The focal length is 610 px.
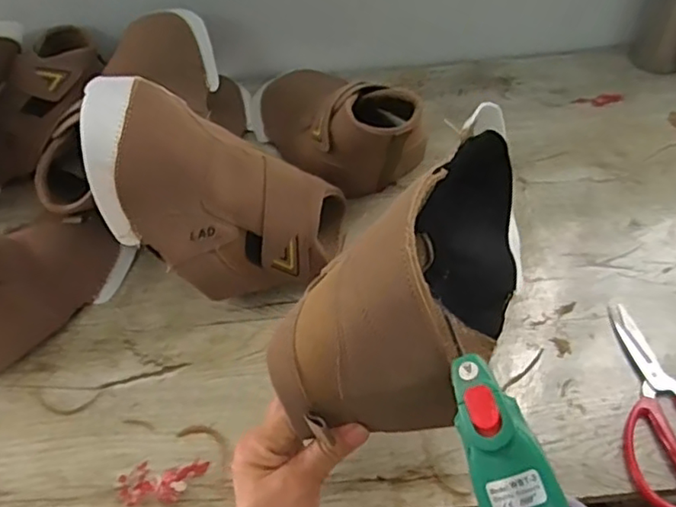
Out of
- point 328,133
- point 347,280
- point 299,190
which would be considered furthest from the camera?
point 328,133

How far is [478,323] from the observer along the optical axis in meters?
0.464

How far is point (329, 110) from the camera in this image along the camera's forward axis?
0.647 metres

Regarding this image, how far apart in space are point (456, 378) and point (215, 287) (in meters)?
0.303

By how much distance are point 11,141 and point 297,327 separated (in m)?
0.570

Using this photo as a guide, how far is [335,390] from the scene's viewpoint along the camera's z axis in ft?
1.149

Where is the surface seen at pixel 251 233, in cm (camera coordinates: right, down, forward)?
(-7.9, -1.8, 55.7)

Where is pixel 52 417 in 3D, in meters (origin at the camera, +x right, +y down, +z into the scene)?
(-0.252, 0.145, 0.534)

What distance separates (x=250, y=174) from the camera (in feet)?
1.826

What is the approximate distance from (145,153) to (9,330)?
0.714 feet

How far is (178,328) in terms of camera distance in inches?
23.26

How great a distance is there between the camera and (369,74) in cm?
88.0

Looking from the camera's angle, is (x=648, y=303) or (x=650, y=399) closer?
(x=650, y=399)

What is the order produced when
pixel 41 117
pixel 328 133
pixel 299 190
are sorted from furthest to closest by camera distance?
1. pixel 41 117
2. pixel 328 133
3. pixel 299 190

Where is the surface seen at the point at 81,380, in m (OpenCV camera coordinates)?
(-0.237, 0.117, 0.559)

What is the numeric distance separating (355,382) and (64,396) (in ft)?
1.098

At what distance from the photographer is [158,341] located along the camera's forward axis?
58.0cm

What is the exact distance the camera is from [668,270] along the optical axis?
619mm

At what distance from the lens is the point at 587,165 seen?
728 mm

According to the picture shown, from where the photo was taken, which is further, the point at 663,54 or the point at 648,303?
the point at 663,54

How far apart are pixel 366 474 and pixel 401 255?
0.241m

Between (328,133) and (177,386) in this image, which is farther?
(328,133)

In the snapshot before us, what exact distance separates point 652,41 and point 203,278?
0.695 m
